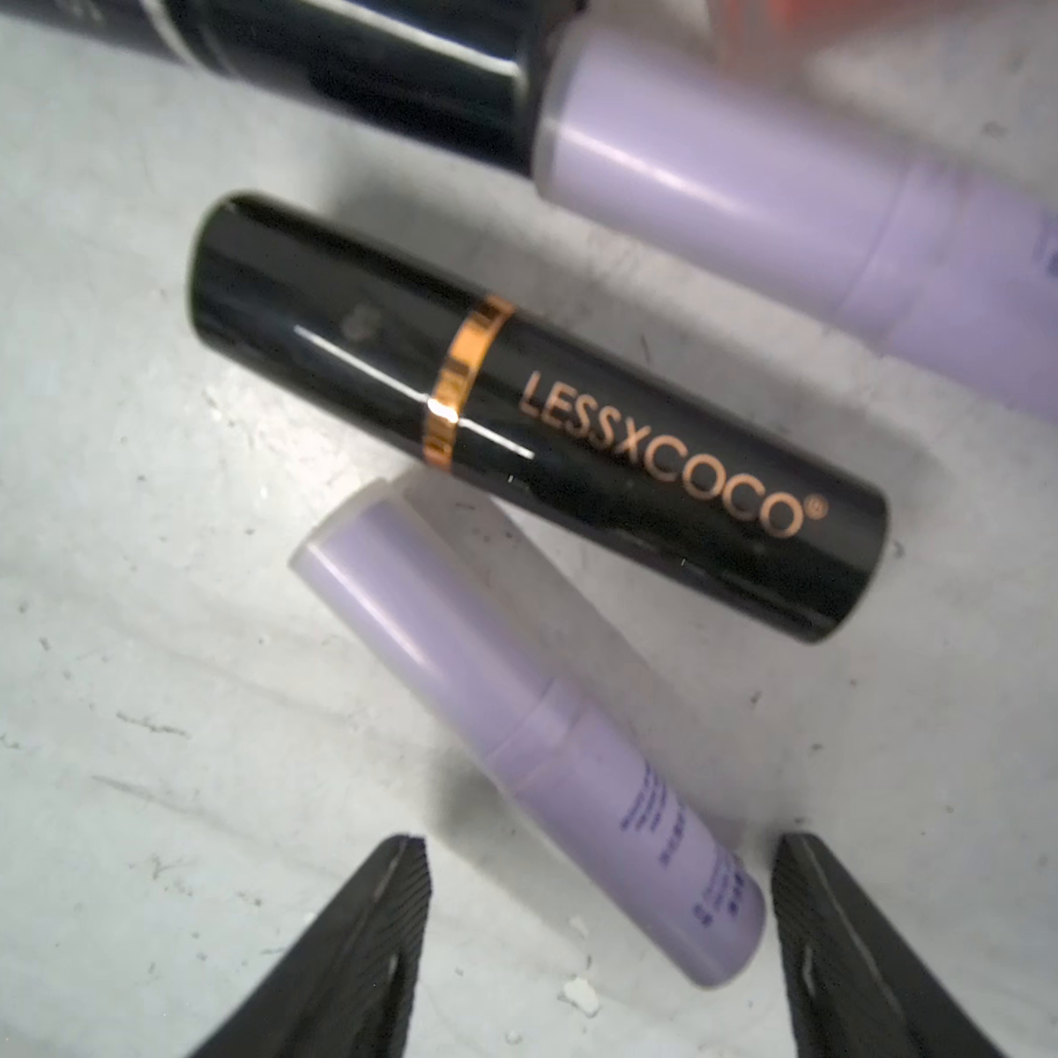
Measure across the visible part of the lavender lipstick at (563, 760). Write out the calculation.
Physical size ≈ 8.4 cm
Edge pixels: (333, 516), (749, 958)
Size in pixels = √((749 − 333)² + (958 − 516)²) = 607 px
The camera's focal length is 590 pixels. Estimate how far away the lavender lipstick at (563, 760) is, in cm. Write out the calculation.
Depth = focal length × physical size ÷ size in pixels = 590 × 8.4 ÷ 607 = 8.2 cm
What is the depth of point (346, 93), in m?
0.061
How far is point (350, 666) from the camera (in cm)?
9.6
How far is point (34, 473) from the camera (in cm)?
9.2
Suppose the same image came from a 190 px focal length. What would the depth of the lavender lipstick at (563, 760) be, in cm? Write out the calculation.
Depth = focal length × physical size ÷ size in pixels = 190 × 8.4 ÷ 607 = 2.6 cm
